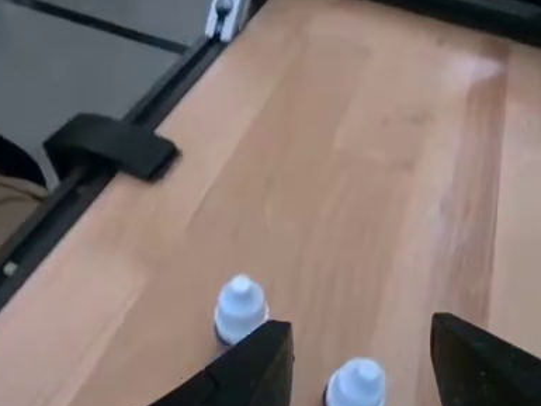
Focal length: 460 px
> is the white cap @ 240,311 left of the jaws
Yes.
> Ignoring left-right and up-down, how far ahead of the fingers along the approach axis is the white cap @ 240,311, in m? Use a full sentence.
The fingertips would come level with the white cap @ 240,311 after a forward move of 0.028 meters.
